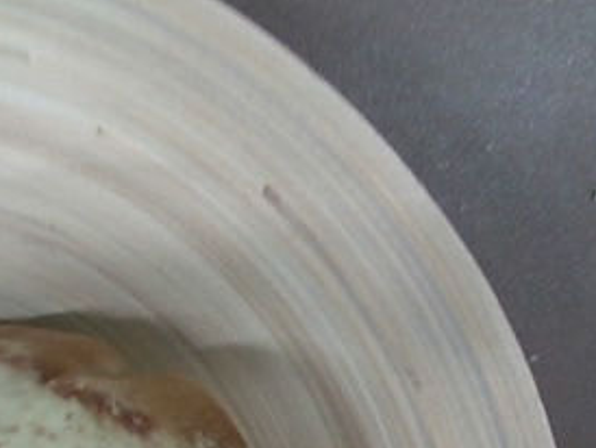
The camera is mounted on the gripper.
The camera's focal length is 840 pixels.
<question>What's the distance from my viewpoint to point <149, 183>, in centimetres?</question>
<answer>roughly 16.6 centimetres</answer>
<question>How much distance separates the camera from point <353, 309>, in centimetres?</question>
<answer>roughly 16.5 centimetres</answer>
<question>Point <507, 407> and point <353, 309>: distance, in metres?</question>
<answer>roughly 0.036 metres</answer>
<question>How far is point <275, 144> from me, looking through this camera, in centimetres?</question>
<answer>roughly 16.0 centimetres</answer>
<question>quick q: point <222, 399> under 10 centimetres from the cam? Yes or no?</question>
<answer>no</answer>
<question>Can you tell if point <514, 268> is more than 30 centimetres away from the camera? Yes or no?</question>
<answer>no</answer>
